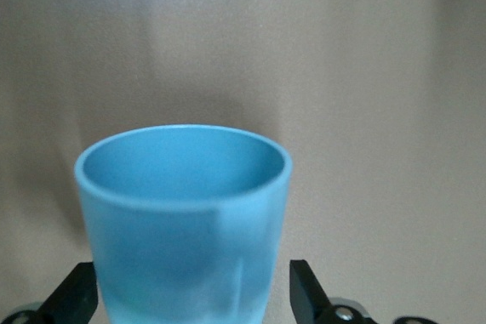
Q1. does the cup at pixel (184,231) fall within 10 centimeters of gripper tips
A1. yes

